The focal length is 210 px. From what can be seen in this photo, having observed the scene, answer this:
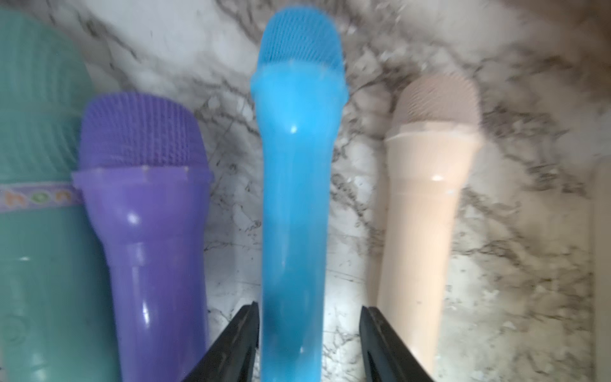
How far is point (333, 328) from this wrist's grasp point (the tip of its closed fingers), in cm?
5.1

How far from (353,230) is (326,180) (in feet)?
0.169

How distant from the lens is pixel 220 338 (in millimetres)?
73

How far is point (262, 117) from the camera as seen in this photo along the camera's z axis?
0.315 ft

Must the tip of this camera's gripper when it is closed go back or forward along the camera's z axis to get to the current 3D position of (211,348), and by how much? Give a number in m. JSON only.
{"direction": "back", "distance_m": 0.026}

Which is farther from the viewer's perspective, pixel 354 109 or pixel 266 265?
pixel 354 109

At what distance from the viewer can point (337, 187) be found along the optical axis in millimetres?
138

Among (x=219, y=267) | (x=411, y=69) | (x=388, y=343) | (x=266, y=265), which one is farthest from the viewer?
(x=411, y=69)

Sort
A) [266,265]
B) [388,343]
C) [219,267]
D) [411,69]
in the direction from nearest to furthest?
1. [388,343]
2. [266,265]
3. [219,267]
4. [411,69]

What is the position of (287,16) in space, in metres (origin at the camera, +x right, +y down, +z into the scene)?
(-0.009, -0.074, 0.094)

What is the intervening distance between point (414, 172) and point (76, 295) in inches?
6.22

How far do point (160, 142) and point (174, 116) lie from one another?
0.012 m

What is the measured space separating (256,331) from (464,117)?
138 mm

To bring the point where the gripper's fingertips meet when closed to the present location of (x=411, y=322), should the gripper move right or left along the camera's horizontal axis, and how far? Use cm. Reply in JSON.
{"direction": "right", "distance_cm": 5.3}

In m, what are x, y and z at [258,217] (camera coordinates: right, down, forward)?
(-0.030, 0.013, 0.128)

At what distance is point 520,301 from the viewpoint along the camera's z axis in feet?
0.536

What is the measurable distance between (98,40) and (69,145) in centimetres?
7.0

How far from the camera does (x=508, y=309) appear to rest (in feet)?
0.528

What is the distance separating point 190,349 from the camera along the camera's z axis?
3.56 inches

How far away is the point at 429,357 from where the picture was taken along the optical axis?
11.3 cm

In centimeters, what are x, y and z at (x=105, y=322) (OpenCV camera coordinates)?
(-8.8, 5.2, 9.2)

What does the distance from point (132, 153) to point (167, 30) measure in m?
0.089

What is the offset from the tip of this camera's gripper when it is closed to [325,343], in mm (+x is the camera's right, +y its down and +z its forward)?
(10, 36, 38)

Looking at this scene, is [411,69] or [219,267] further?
[411,69]

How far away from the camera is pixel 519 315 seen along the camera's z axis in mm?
163

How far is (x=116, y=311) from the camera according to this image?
85mm

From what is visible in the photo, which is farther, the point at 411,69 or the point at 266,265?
the point at 411,69
